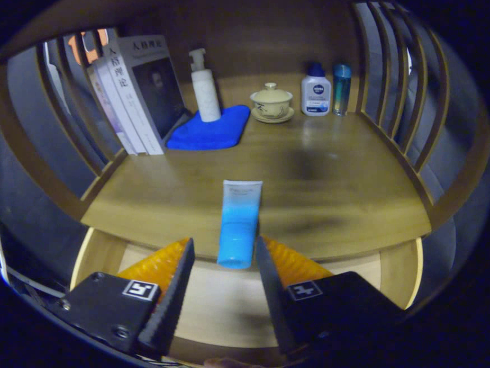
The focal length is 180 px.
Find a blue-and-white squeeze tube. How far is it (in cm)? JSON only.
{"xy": [243, 191], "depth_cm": 20.2}
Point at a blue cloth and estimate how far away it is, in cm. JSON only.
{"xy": [200, 135], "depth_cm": 31.7}
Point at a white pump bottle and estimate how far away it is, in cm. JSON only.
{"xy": [203, 80], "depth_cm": 31.0}
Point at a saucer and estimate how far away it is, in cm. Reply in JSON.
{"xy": [285, 118], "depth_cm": 32.7}
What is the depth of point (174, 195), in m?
0.234
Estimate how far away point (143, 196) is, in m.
0.241
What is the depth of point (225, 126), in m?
0.327
